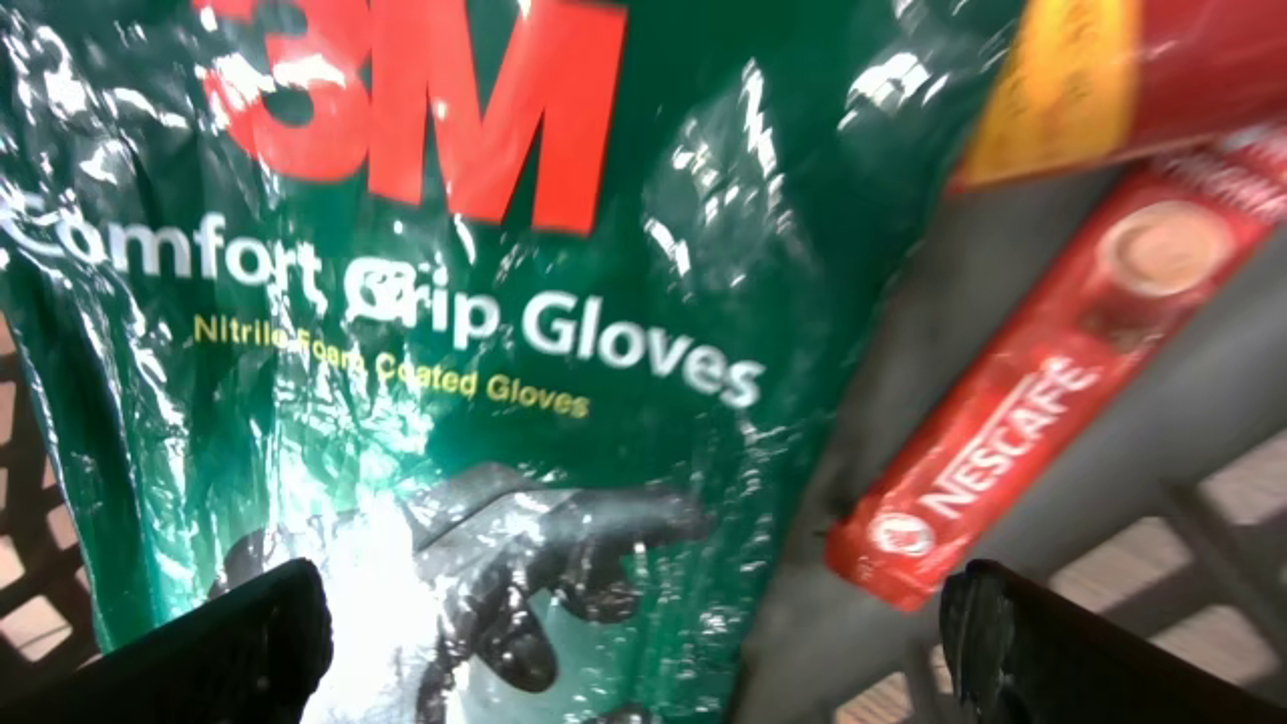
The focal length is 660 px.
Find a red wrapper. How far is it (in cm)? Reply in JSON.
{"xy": [1191, 212], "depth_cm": 12.0}
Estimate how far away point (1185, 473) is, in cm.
13.9
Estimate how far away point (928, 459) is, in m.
0.16
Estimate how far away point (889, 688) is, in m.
0.18
